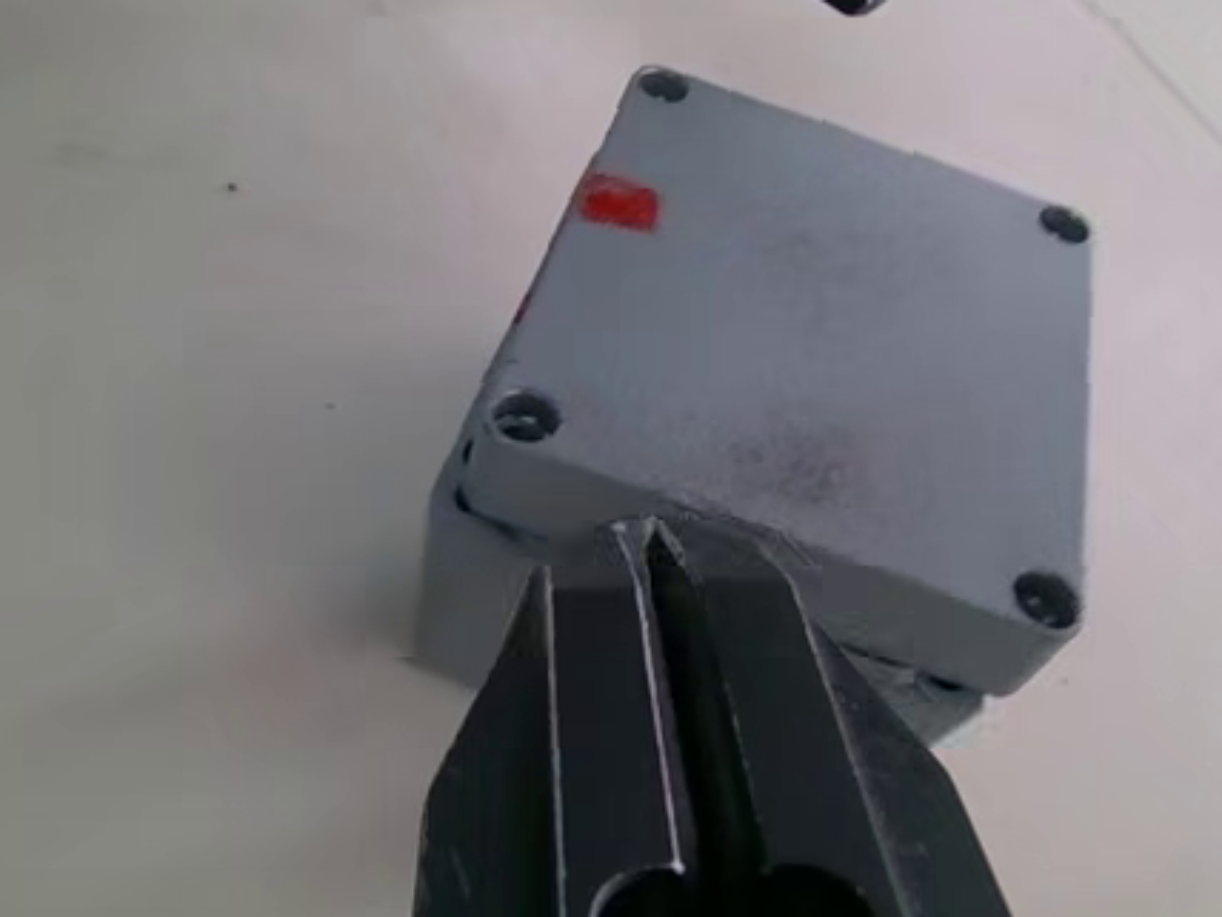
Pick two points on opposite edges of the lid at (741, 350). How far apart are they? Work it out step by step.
Actual span ≈ 6.7 cm
Edges: (538, 279), (1083, 470)
Span in the image = sqrt((1083 - 538)^2 + (470 - 279)^2) = 577 px
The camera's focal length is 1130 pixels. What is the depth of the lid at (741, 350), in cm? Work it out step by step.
Depth = focal length * actual span / span in the image = 1130 * 6.7 / 577 = 13.1 cm
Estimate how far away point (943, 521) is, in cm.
12.2
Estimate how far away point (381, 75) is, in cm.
24.2
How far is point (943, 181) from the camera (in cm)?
15.7
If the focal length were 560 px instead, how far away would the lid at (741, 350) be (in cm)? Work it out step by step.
Depth = focal length * actual span / span in the image = 560 * 6.7 / 577 = 6.5 cm
